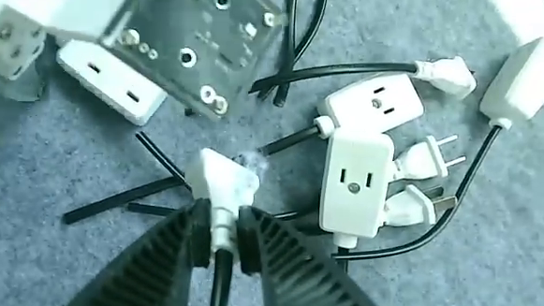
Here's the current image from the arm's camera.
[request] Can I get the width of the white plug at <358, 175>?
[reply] 29 mm
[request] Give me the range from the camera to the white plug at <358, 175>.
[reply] 200 mm
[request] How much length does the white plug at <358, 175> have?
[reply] 58 mm
